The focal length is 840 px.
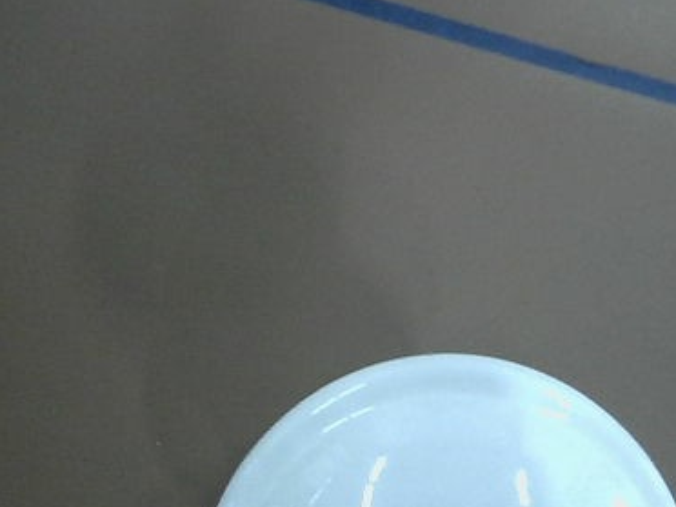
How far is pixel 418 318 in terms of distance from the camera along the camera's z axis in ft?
1.19

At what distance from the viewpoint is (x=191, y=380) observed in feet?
1.18

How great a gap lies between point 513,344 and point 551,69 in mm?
122

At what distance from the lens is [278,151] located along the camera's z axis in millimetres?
364

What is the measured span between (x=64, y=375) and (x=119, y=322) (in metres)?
0.03

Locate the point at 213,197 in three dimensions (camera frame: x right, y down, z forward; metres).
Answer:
(-0.053, -0.024, 0.363)

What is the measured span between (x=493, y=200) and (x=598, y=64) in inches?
3.09

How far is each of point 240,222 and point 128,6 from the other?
0.346 feet

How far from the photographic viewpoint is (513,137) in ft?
1.20

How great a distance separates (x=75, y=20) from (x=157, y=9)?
35mm

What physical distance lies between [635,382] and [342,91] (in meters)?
0.18

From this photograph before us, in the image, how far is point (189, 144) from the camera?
364 millimetres

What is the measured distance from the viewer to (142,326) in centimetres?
36.1

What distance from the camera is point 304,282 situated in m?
0.36

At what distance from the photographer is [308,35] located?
1.199 ft

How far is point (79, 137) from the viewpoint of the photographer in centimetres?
36.4

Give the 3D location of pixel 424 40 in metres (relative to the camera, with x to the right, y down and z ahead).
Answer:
(0.038, -0.094, 0.366)

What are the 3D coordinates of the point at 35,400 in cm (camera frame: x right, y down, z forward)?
(-12.3, 6.0, 36.1)
